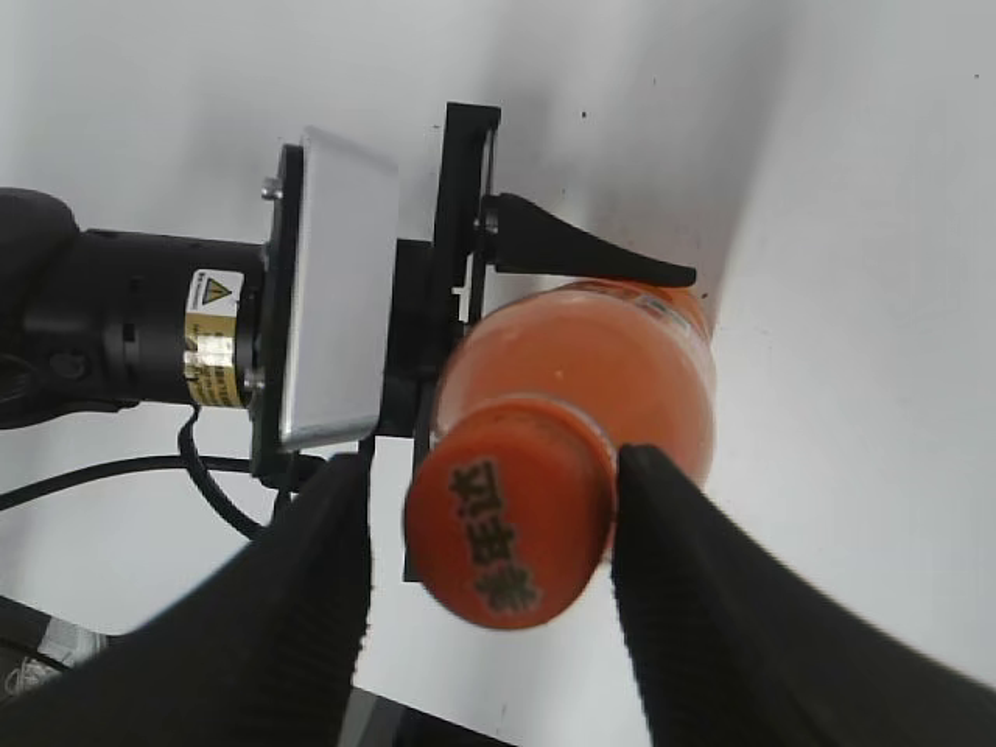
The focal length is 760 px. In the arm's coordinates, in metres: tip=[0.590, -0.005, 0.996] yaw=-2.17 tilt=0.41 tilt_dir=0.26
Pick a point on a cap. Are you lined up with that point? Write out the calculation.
Cap: pixel (506, 529)
Spot straight below the gripper: (494, 507)
Offset right in the image ≈ 0.007 m
Offset up in the image ≈ 0.004 m
Image right, in the arm's axes = (cos(yaw), sin(yaw)) = (cos(-2.17), sin(-2.17)) = (-0.564, -0.826)
Image up, in the arm's axes = (-sin(yaw), cos(yaw)) = (0.826, -0.564)
Move = offset right × image right + offset up × image up = 0.007 × (-0.564, -0.826) + 0.004 × (0.826, -0.564) = (-0.001, -0.008) m
New position = tip + move = (0.590, -0.005) + (-0.001, -0.008) = (0.589, -0.013) m
Distance to move = √((-0.001)² + (-0.008)²) = 0.008 m
Lined up (within 0.02 m)? 0.008 < 0.02, so yes
